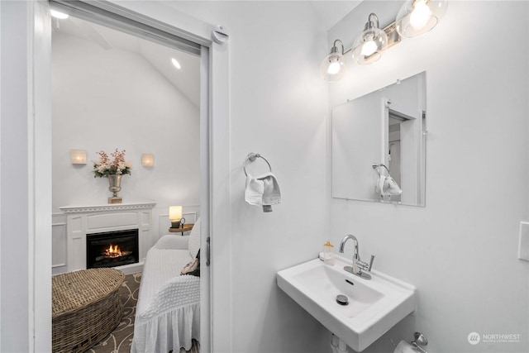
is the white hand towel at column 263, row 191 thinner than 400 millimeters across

Yes

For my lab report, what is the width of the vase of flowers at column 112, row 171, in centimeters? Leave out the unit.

44.3

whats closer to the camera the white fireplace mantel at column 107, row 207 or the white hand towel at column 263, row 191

white hand towel

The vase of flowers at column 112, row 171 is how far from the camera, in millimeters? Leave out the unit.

2658

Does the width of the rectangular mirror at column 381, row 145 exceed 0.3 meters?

Yes

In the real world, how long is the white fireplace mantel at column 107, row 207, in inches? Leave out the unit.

45.4

